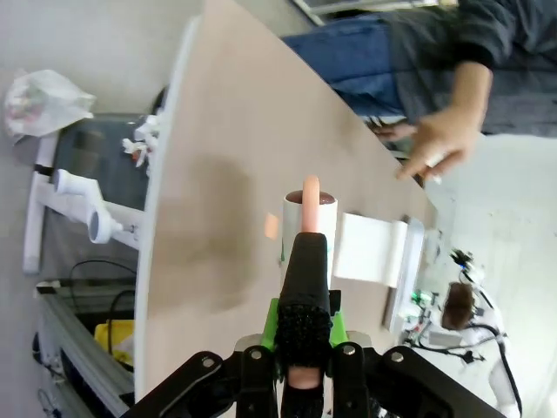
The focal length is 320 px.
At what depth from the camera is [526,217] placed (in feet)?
9.667

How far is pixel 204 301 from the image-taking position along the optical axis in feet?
0.891

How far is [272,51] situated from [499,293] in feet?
13.078

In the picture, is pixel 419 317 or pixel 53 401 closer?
pixel 53 401

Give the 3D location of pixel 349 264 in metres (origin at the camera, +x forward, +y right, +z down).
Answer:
(0.495, 0.114, 0.081)

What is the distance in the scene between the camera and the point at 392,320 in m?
0.839

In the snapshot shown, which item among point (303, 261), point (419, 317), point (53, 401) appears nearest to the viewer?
point (303, 261)

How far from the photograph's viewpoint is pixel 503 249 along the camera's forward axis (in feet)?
10.152

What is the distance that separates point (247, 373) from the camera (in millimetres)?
93

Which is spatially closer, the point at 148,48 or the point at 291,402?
the point at 291,402

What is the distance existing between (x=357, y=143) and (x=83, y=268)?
37.76 inches

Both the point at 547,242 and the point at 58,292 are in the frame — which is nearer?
the point at 58,292

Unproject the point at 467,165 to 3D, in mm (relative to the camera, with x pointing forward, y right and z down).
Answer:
(3437, 2367, -610)

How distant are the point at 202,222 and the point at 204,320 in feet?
0.302

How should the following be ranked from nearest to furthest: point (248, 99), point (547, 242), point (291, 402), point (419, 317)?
point (291, 402) → point (248, 99) → point (419, 317) → point (547, 242)

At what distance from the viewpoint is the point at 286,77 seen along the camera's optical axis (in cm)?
32.9

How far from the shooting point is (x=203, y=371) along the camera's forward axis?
94 mm

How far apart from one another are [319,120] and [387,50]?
443 millimetres

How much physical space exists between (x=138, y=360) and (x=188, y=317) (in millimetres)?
58

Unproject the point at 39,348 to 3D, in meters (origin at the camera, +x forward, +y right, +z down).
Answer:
(0.763, -0.794, 0.448)

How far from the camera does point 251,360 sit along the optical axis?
0.099 metres

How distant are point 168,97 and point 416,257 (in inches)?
42.30

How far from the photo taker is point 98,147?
80.8cm
